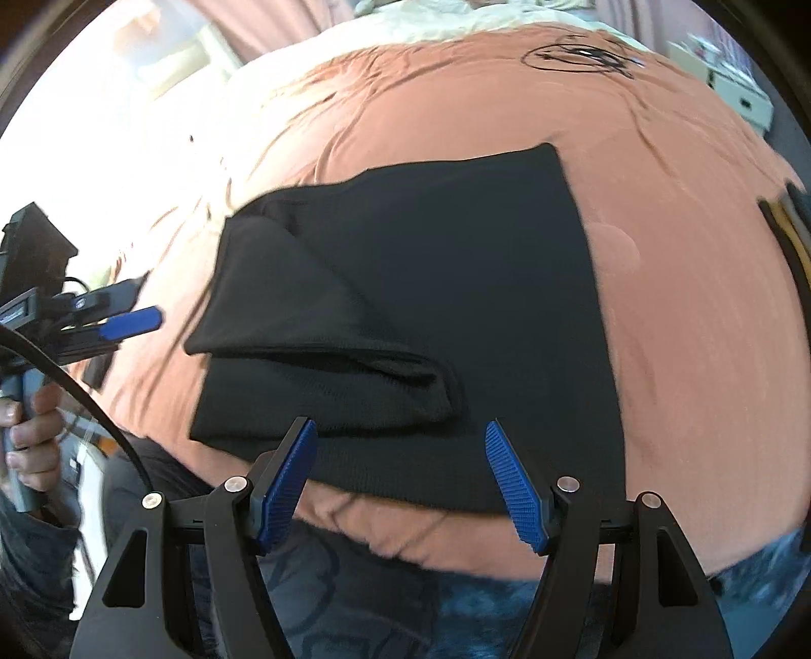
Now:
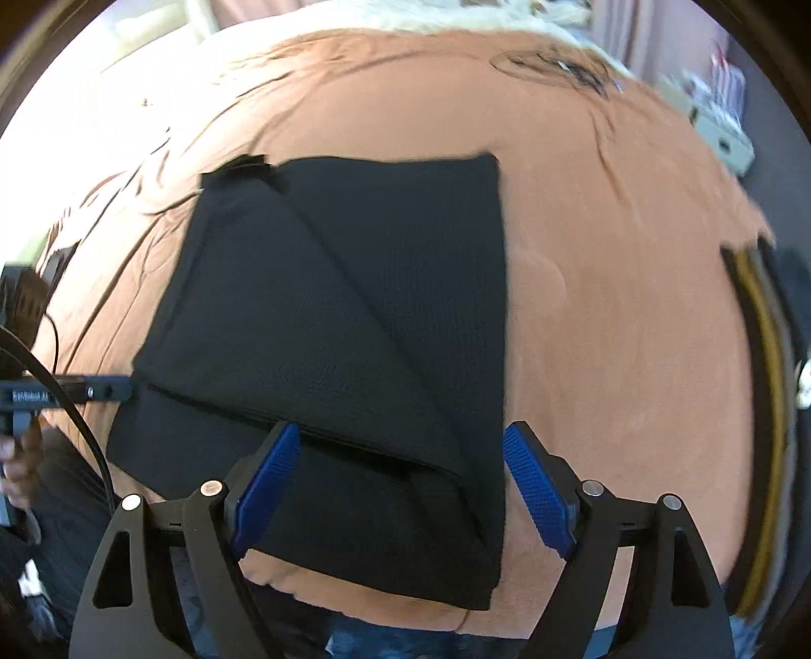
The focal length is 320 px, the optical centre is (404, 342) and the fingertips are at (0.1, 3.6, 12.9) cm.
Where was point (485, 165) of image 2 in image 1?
[546, 153]
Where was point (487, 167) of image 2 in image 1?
[549, 154]
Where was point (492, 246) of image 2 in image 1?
[569, 222]
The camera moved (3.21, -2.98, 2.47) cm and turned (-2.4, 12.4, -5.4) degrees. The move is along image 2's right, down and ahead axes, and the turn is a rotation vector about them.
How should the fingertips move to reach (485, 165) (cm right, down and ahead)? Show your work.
Match in image 1: (546, 153)
Lens distortion: too large to triangulate
Depth ≈ 27.5 cm
Right of the camera ≈ 8.1 cm
Down from the camera ≈ -17.6 cm
From the fingertips = (right, down, depth) − fingertips = (8.1, -17.6, 27.5) − (0.1, 3.6, 12.9) = (8.0, -21.2, 14.6) cm
Would the fingertips close on that exact spot? no
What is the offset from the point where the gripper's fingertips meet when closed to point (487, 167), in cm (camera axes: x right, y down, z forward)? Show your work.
Match in image 1: (549, 154)
Lens distortion: too large to triangulate
Depth ≈ 27.4 cm
Right of the camera ≈ 8.3 cm
Down from the camera ≈ -17.4 cm
From the fingertips = (right, down, depth) − fingertips = (8.3, -17.4, 27.4) − (0.1, 3.6, 12.9) = (8.2, -21.0, 14.5) cm
Would the fingertips close on that exact spot? no
